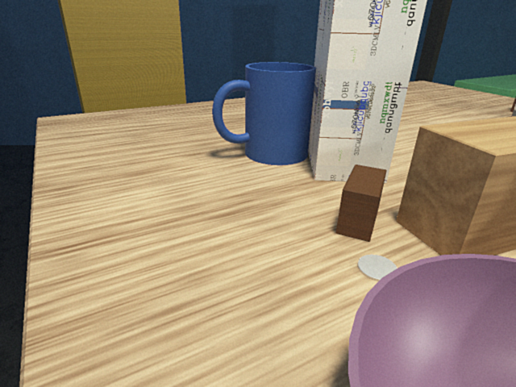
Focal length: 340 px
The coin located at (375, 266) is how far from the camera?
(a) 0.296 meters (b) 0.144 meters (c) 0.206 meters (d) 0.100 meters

(c)

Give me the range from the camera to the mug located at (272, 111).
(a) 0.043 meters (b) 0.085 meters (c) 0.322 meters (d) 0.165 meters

(c)

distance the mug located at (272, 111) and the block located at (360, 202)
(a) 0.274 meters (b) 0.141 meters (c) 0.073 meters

(b)

